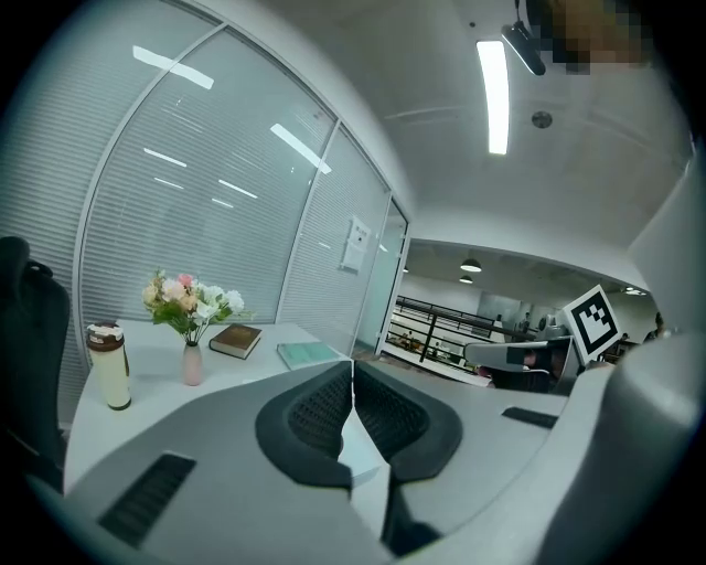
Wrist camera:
Query: Please report the distance between the lens and the spot at (260, 327). Give it in feet.
Result: The depth is 3.0 feet.
Query: Range to the spot at (447, 195) in feet?
Result: It's roughly 8.7 feet from the lens.
Query: Which is nearest the camera out of the spot at (409, 173) and the spot at (236, 155)?
Result: The spot at (236, 155) is nearer the lens.
Query: Between the spot at (494, 363) and the spot at (419, 201), what's closest to the camera?
Result: The closer one is the spot at (494, 363).
Query: Depth estimate for the spot at (449, 188), please. Give it in feet.
Result: Roughly 8.7 feet.
